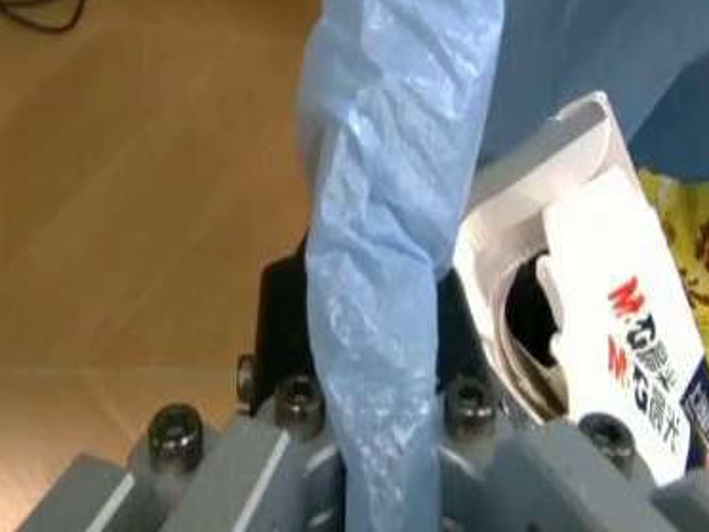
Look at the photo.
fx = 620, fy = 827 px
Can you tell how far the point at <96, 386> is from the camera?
0.751 m
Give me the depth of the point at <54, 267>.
0.777 m
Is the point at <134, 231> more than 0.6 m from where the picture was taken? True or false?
True
